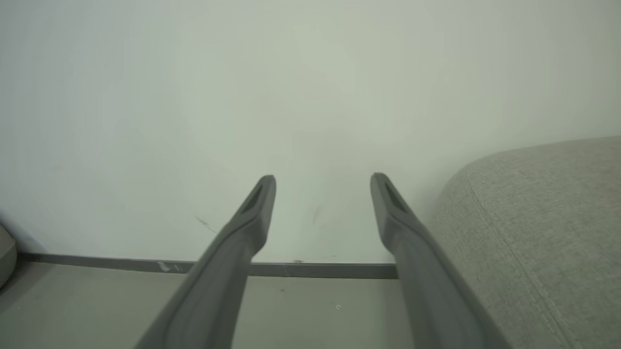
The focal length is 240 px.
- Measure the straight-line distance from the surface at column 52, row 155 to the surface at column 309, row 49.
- Around 58.8 centimeters
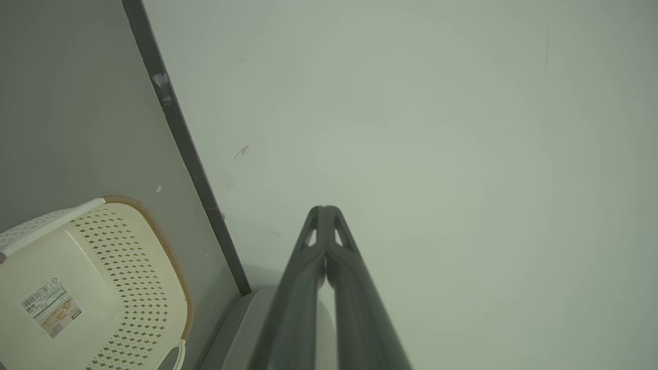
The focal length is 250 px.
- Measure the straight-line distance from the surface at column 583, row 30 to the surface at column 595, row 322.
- Around 81.8 centimeters
